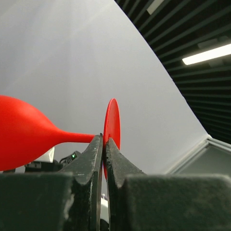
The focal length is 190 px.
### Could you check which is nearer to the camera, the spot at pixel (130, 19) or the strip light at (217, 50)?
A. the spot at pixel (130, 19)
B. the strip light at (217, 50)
B

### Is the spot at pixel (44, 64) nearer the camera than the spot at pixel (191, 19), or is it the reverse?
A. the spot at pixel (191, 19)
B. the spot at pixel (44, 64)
B

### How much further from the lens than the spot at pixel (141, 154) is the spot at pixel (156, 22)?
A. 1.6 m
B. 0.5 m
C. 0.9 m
A

